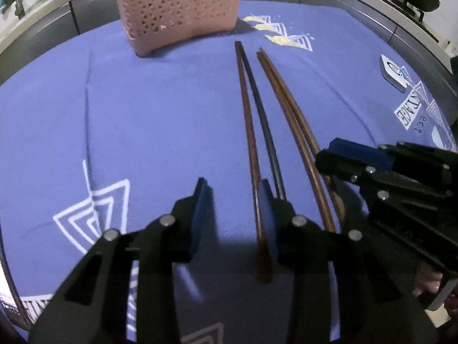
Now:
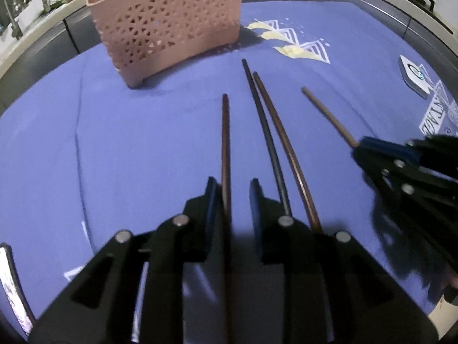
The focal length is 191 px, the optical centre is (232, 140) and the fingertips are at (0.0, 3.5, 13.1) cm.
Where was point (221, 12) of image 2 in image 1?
[224, 2]
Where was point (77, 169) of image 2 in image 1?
[85, 129]
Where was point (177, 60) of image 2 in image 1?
[183, 37]
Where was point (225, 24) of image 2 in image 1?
[225, 13]
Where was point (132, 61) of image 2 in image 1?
[145, 33]
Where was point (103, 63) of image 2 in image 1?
[112, 38]
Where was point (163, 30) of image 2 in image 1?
[175, 10]
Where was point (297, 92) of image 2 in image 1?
[284, 71]
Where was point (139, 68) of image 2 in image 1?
[150, 39]
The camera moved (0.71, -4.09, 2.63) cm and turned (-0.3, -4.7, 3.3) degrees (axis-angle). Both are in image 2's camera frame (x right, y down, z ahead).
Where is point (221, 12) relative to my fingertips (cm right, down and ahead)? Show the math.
Match in image 1: (224, 2)
Lens distortion: too large to triangulate
Depth ≈ 17.4 cm
Right of the camera ≈ -1.2 cm
Down from the camera ≈ -14.1 cm
From the fingertips = (right, down, depth) − fingertips = (-1.2, -14.1, 17.4) − (0.0, 3.5, 13.1) = (-1.2, -17.6, 4.3) cm
Between the fingers? no
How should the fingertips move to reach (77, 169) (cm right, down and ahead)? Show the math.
Match in image 1: (85, 129)
Lens distortion: too large to triangulate
Depth ≈ 13.0 cm
Right of the camera ≈ -14.2 cm
Down from the camera ≈ 2.6 cm
From the fingertips = (right, down, depth) − fingertips = (-14.2, 2.6, 13.0) − (0.0, 3.5, 13.1) = (-14.2, -0.9, -0.1) cm
Between the fingers? no
